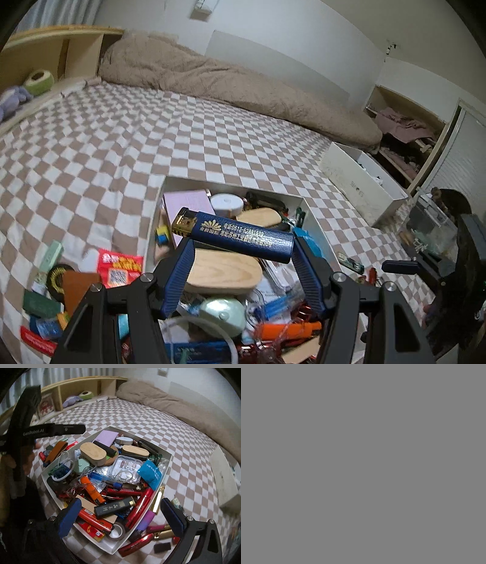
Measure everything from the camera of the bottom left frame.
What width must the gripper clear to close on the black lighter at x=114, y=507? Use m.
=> 0.022 metres
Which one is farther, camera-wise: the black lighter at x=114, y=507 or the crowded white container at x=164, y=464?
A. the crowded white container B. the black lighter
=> A
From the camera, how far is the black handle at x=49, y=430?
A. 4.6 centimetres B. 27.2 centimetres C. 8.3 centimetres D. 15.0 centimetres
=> C
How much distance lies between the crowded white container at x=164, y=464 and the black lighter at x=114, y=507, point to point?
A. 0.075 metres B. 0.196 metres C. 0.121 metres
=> B
